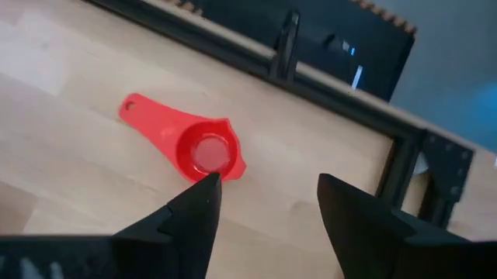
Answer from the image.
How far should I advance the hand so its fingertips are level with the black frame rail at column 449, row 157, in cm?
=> 12.6 centimetres from the fingertips.
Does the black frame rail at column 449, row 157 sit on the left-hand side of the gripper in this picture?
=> nope
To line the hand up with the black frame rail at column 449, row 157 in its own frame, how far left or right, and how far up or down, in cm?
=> Go 18.5 centimetres to the right and 4.7 centimetres down.
